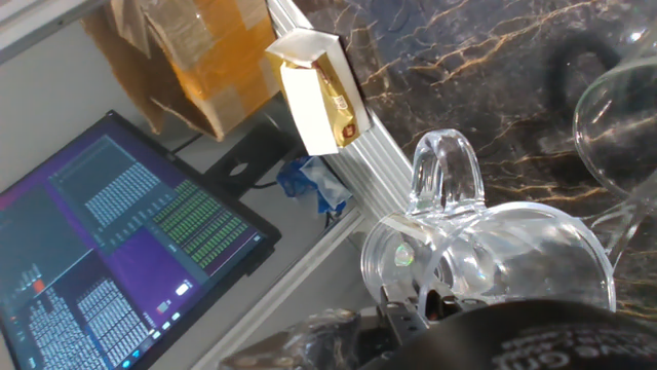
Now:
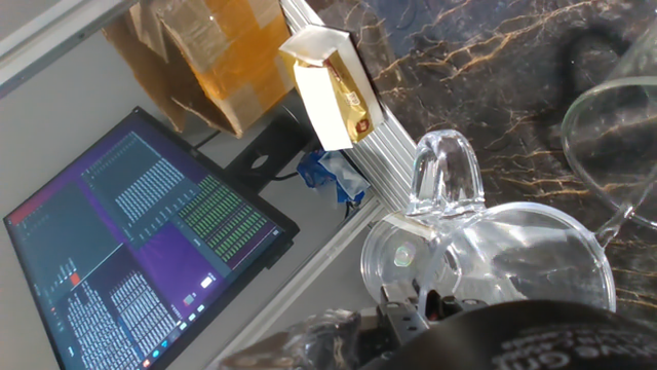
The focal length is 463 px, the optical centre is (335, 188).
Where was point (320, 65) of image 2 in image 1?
[309, 66]
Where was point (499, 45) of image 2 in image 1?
[493, 48]
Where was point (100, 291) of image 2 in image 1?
[66, 298]
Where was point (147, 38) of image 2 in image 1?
[128, 33]
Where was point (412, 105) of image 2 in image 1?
[400, 111]
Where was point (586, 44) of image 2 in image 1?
[583, 46]
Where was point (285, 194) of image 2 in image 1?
[265, 203]
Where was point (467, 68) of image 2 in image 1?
[459, 71]
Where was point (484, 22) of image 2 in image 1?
[479, 23]
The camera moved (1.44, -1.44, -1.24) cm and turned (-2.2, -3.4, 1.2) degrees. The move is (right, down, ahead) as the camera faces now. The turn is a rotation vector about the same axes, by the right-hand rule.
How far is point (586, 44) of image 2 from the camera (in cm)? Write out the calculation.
In image 1: (583, 46)
Lens distortion: small
Corrected for the turn = (583, 46) rotated by (2.2, 3.4, -1.2) degrees = (620, 15)
Disparity in x = 620 - 586 = 34 px
Pixels from centre = 620 - 335 = 285 px
Depth = (focal length × move right - pixels from centre × move ahead) / disparity = (463 × 1.44 - 285 × (-1.24)) / 34 = (666.72 - (-353.4)) / 34 = 1020.12 / 34 = 30.0 cm
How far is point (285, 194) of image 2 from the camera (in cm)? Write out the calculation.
In image 1: (265, 203)
Lens distortion: small
Corrected for the turn = (265, 203) rotated by (2.2, 3.4, -1.2) degrees = (293, 186)
Disparity in x = 293 - 285 = 8 px, too small to triangulate
Depth ≈ 86.7 cm
